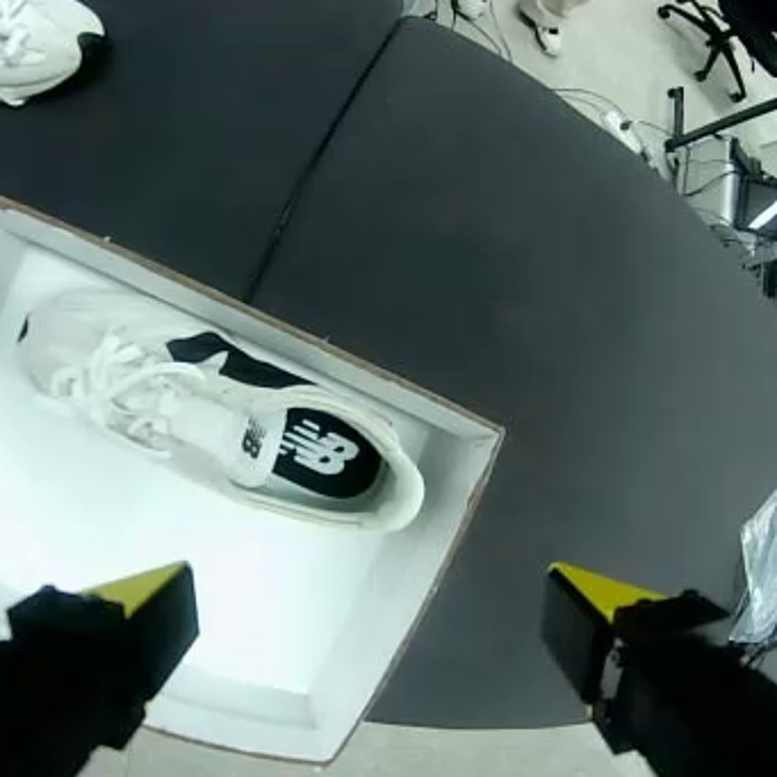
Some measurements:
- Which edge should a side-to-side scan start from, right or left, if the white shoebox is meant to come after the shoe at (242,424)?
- Right.
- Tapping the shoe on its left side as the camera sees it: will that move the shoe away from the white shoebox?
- Yes.
